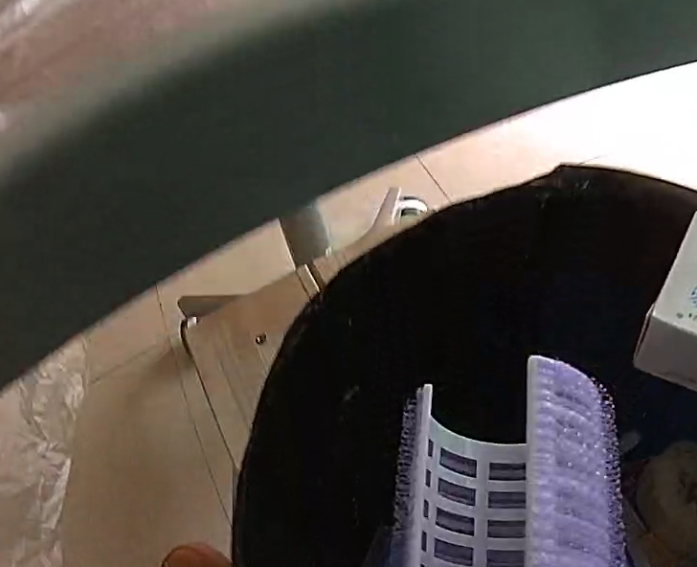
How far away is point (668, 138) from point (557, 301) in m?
1.110

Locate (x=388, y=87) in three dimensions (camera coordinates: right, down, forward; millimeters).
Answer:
(5, -32, 94)

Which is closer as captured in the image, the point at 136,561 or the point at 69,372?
the point at 69,372

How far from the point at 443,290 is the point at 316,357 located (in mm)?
53

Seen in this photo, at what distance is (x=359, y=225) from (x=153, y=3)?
956mm

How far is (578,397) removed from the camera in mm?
100

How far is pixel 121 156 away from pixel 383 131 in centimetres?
4.4

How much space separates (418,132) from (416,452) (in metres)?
0.058

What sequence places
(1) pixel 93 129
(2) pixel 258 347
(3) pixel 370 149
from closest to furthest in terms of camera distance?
1. (1) pixel 93 129
2. (3) pixel 370 149
3. (2) pixel 258 347

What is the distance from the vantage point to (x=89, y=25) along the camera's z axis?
13.9 cm

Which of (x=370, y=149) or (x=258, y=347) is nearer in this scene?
(x=370, y=149)

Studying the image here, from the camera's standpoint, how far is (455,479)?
9.8 cm

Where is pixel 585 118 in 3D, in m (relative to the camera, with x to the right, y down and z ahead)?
(0.512, -0.397, 1.236)

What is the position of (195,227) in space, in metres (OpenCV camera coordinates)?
(-0.026, -0.010, 0.096)

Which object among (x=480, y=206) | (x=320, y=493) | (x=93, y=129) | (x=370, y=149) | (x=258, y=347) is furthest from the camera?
(x=258, y=347)

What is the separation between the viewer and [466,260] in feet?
0.660

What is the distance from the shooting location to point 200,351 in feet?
1.659

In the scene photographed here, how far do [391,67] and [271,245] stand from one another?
104.8 cm

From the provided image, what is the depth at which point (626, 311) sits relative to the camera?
21.7 centimetres

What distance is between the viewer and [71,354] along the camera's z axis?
1.653ft

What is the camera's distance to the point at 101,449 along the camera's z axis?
92.7cm

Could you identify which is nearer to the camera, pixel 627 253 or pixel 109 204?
pixel 109 204

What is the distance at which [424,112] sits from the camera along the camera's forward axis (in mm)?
101
